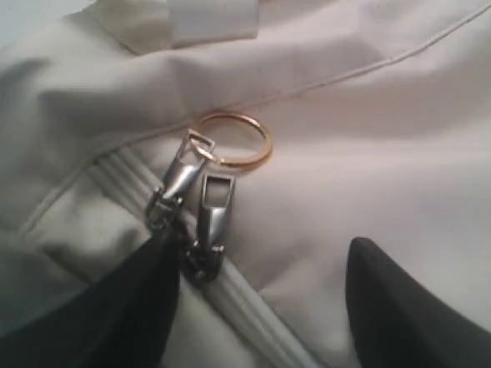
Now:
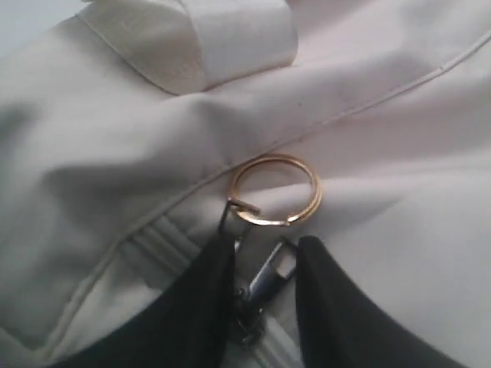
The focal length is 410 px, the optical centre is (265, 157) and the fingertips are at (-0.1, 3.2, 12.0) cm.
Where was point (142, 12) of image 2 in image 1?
[136, 5]
